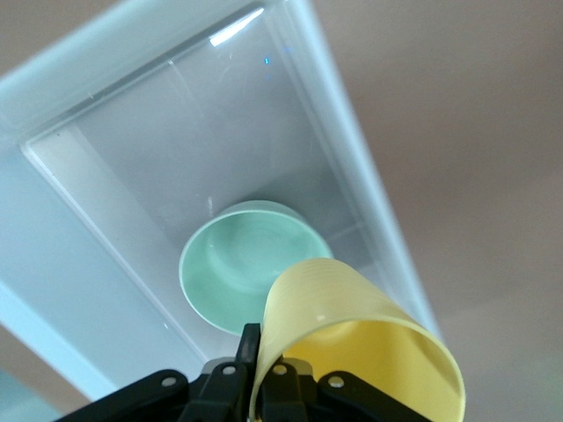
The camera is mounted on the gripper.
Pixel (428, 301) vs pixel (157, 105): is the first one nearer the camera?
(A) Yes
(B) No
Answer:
(B)
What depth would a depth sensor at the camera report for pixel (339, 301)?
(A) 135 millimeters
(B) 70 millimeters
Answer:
(A)
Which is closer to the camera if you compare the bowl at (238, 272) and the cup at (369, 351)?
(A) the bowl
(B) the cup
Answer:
(B)
